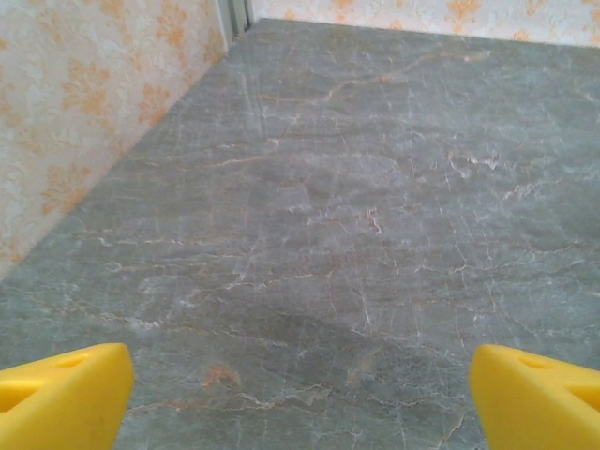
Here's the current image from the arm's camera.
How far into the scene is the spot at pixel (319, 42), counting from the camera? Answer in a sentence. Answer: The camera is 43.2 cm from the spot at pixel (319, 42).
Farther one, the spot at pixel (97, 84) or the spot at pixel (168, 400)? Tell me briefly. Answer: Probably the spot at pixel (97, 84).
What's the spatial distance between the spot at pixel (97, 84) and the spot at pixel (168, 400)? Tell me briefly. Answer: 29.9 cm or so.
how far the spot at pixel (452, 363) from the spot at pixel (319, 42)
Tell me briefly. Answer: Roughly 37.8 cm in a straight line.
dist the spot at pixel (523, 98) to the spot at pixel (352, 138)? Answer in a sentence. Answer: My estimate is 16.6 cm.
please estimate depth for the spot at pixel (72, 269)
Tell me briefly. Answer: Somewhere near 24.9 cm.
